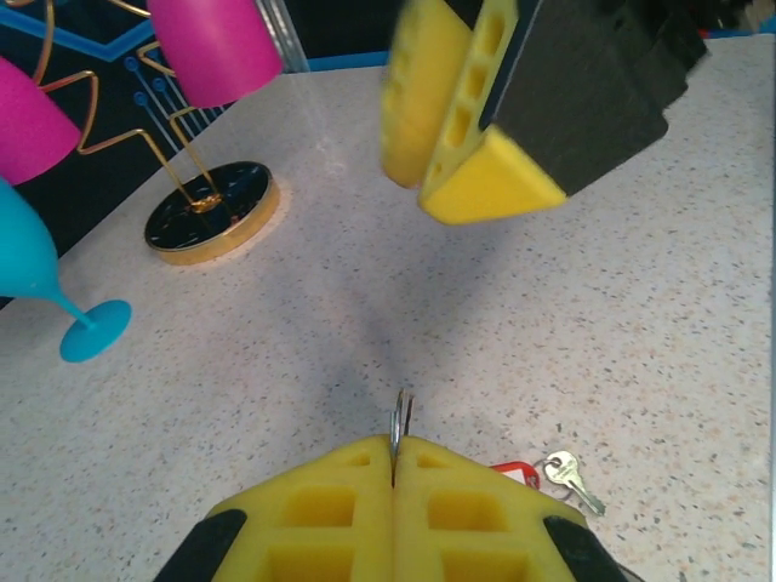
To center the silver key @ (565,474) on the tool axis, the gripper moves 9.2 cm to the right and 12.9 cm down.
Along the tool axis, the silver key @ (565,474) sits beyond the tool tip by 11.3 cm.
